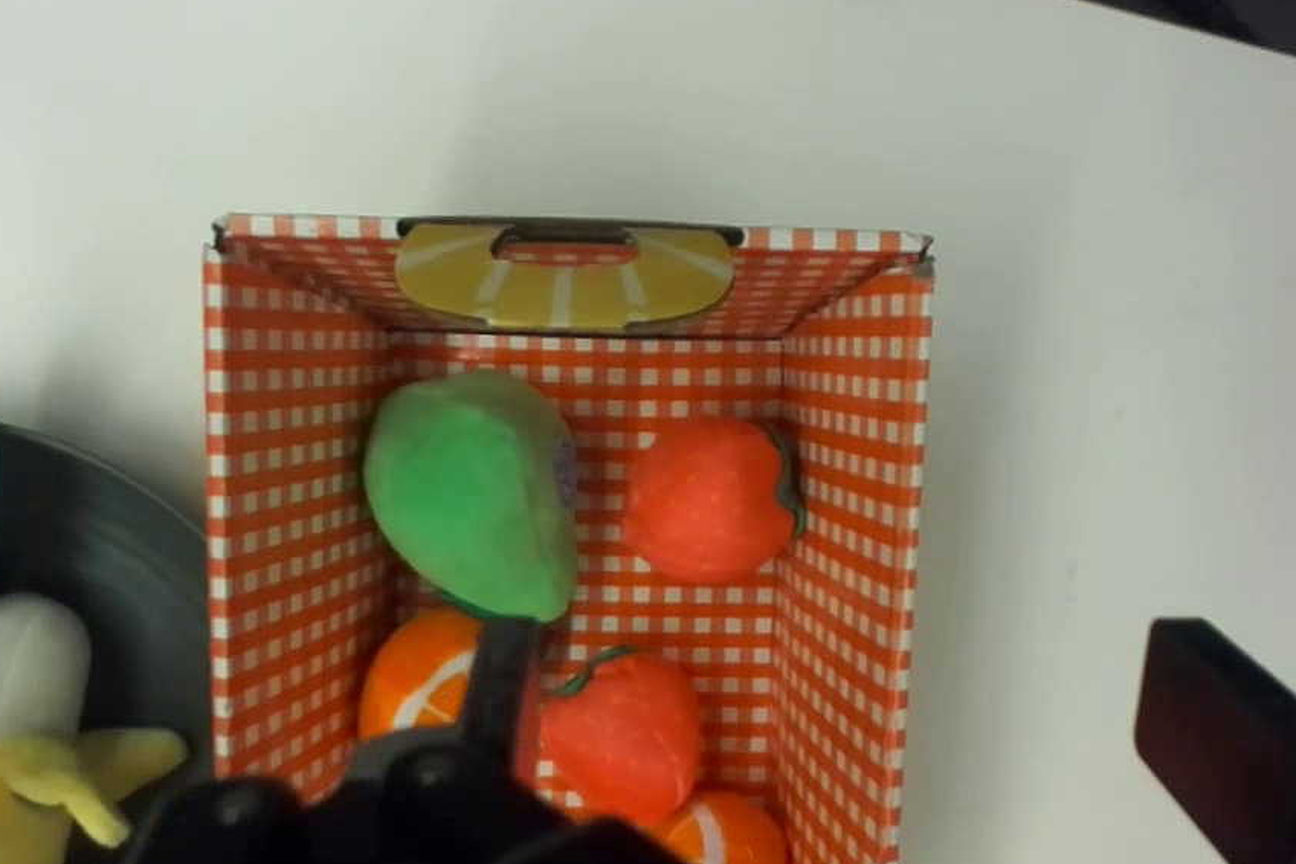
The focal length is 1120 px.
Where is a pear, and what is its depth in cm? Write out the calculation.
Pixel: (472, 486)
Edge pixels: (466, 373), (473, 614)
Apparent span = sqrt((473 - 466)^2 + (614 - 373)^2) = 241 px
Actual span ≈ 7.4 cm
Distance = focal length * actual span / apparent span = 1120 * 7.4 / 241 = 34.4 cm
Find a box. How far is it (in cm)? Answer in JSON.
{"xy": [858, 568], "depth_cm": 30.8}
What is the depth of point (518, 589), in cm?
33.9
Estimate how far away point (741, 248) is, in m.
0.276
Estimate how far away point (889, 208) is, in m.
0.368
